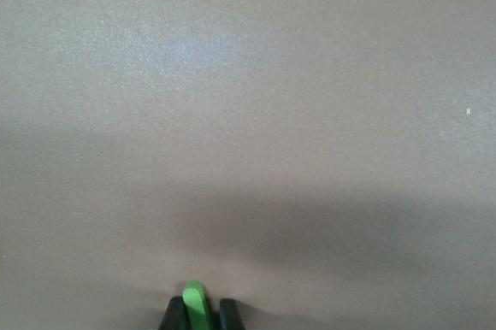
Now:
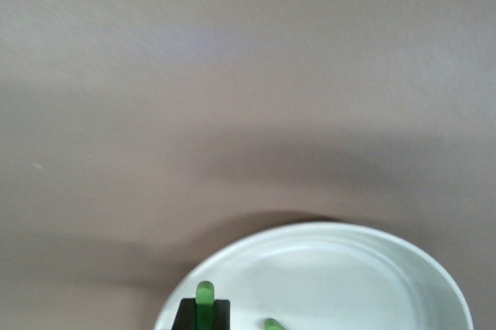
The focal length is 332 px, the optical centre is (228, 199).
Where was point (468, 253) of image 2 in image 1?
out of view
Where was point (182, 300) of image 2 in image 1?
on the gripper
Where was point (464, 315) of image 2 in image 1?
out of view
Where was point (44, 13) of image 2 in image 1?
out of view
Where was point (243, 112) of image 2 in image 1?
out of view
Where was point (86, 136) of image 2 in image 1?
out of view
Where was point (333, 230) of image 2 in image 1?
out of view
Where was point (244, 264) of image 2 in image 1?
out of view
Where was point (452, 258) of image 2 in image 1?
out of view
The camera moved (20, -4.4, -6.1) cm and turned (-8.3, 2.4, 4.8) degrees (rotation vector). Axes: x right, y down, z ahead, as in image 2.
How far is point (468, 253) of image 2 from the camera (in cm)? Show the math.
Match in image 1: out of view, so can't triangulate
Estimated depth ≈ 20.8 cm
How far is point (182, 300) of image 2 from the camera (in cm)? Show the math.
Match in image 1: it moves with the camera, so can't triangulate
Estimated depth ≈ 15.5 cm
